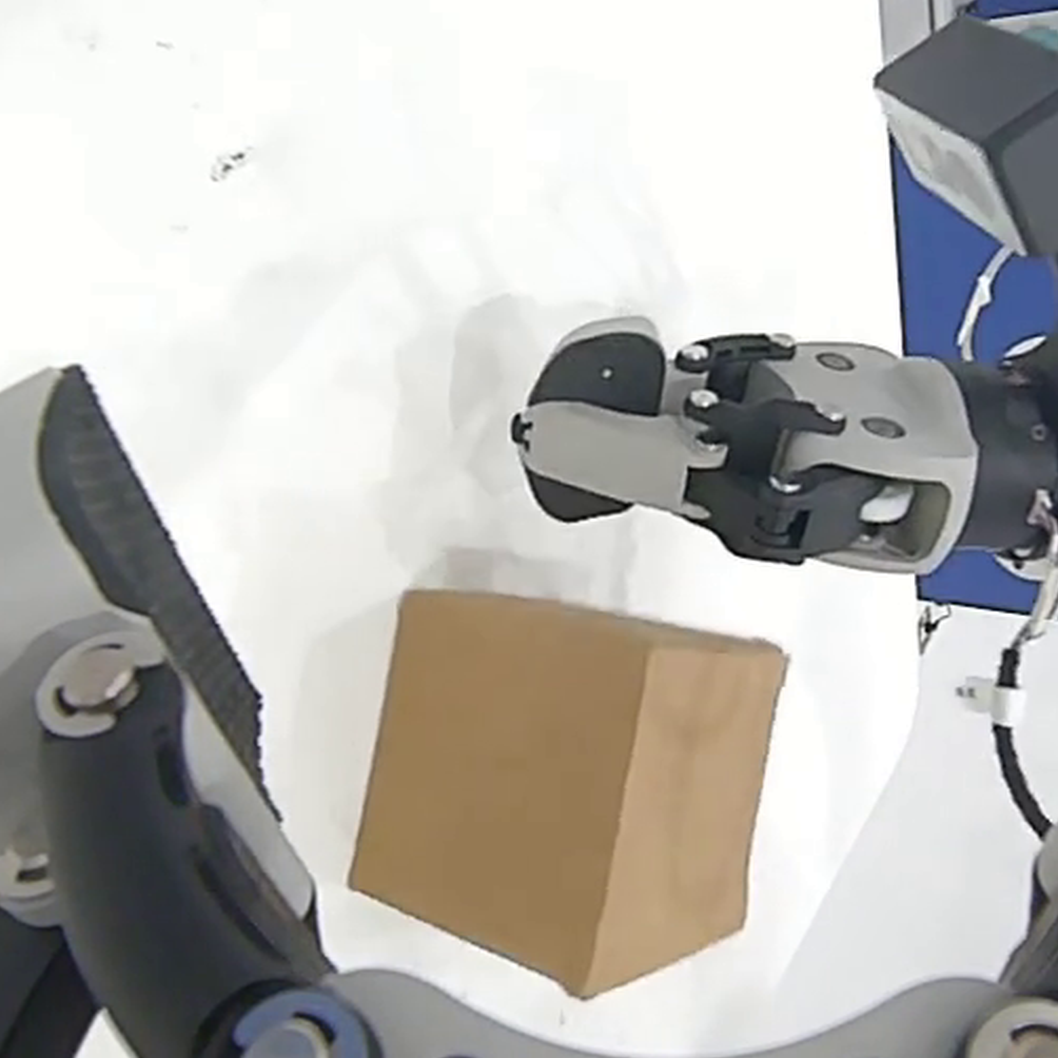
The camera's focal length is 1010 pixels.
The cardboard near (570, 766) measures 11 cm across.
